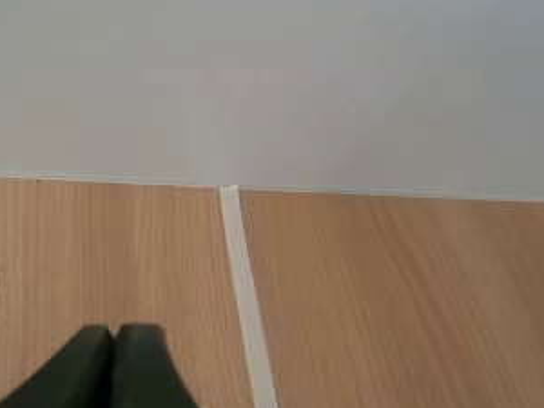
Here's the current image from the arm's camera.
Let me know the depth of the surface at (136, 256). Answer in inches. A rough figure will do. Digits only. 15
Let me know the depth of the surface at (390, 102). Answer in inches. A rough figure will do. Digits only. 16
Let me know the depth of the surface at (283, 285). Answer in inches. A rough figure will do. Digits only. 16
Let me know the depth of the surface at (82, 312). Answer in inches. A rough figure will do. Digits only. 14
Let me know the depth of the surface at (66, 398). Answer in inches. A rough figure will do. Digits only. 3
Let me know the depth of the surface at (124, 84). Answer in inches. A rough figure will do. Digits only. 14
